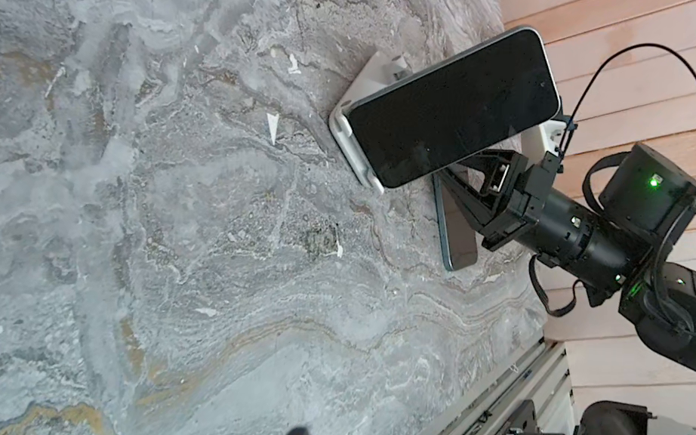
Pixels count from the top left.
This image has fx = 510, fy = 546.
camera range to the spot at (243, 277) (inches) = 11.8
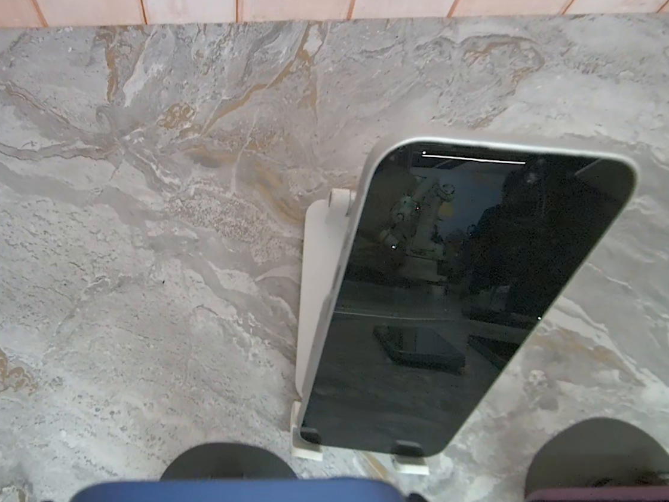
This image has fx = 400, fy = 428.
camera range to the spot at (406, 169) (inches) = 4.8
